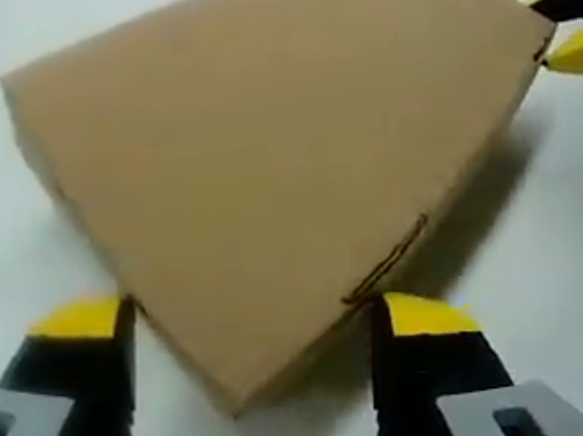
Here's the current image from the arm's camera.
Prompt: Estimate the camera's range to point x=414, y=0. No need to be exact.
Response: 19 centimetres

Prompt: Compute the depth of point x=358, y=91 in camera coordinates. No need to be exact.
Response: 14 centimetres

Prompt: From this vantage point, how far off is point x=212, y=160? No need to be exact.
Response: 12 centimetres

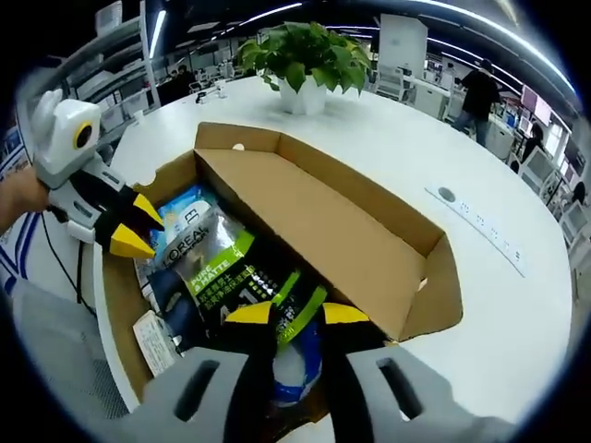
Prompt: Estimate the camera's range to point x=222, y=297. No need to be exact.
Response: 13 centimetres

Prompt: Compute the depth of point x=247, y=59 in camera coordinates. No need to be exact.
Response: 39 centimetres

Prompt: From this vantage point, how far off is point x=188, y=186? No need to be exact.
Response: 25 centimetres

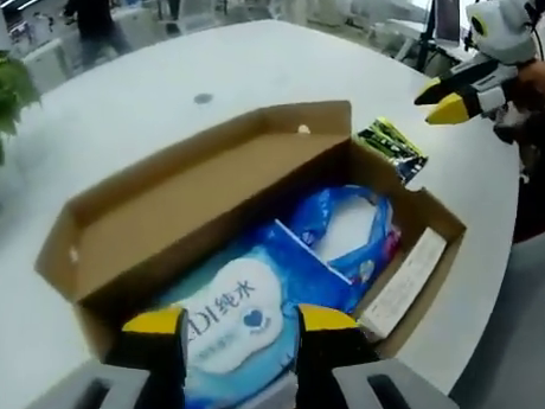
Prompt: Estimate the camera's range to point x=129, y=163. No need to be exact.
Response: 34 centimetres

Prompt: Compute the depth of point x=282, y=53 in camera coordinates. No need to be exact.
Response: 63 centimetres

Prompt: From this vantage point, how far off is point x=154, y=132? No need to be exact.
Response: 38 centimetres

